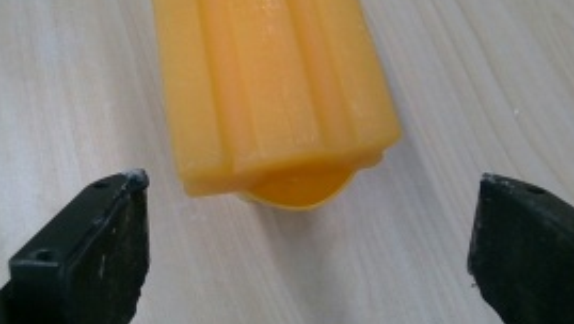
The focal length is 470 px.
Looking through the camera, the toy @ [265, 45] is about fifteen centimetres away.
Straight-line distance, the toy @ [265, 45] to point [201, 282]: eleven centimetres.
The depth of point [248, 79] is fifteen centimetres.
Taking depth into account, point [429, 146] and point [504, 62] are seven centimetres apart.
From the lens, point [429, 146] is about twenty-four centimetres away.
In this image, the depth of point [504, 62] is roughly twenty-six centimetres.
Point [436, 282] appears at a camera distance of twenty-two centimetres.
